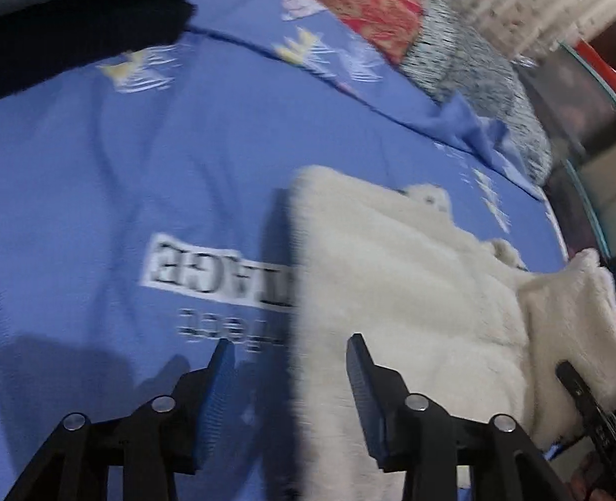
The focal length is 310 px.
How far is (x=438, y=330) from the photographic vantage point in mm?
216

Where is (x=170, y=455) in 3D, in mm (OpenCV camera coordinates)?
(-33, 50, 57)

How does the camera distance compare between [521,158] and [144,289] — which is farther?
[521,158]

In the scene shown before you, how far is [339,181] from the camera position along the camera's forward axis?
234 mm

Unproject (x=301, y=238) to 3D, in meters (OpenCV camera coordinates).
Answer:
(-0.004, -0.007, 0.196)

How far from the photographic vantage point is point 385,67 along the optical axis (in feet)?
1.568

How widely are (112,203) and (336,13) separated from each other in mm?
487

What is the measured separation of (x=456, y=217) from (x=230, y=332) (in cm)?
35.8

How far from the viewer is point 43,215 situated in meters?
0.150

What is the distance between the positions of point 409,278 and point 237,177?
0.519 ft

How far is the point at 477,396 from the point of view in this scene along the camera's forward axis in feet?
0.688

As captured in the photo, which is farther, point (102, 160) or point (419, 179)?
point (419, 179)

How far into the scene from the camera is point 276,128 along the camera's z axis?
0.992 ft

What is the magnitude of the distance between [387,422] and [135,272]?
0.545ft

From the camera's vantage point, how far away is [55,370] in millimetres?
117

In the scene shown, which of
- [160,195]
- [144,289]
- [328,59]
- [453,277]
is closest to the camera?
[144,289]

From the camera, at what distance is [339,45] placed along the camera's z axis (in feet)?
1.434

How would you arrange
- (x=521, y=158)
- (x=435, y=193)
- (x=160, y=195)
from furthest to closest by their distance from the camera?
(x=521, y=158)
(x=435, y=193)
(x=160, y=195)

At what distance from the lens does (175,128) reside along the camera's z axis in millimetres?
233

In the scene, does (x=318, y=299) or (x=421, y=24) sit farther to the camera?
(x=421, y=24)

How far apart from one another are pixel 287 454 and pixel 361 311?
4.21 inches

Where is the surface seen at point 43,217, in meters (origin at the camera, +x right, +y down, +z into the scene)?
(-0.177, -0.026, 0.149)

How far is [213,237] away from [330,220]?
0.083 meters
